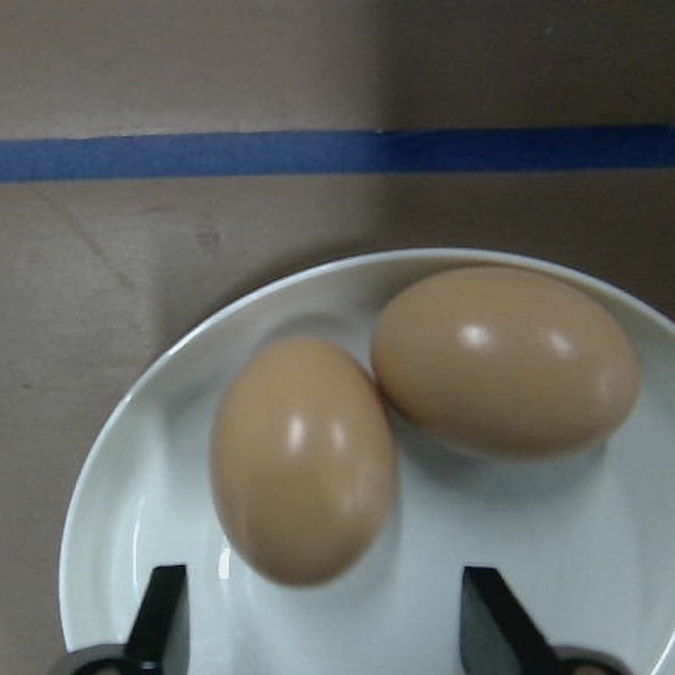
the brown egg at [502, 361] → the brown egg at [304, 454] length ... 4.6 cm.
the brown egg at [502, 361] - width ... 5.6 cm.
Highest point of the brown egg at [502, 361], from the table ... 3.6 cm.
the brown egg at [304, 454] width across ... 4.2 cm.
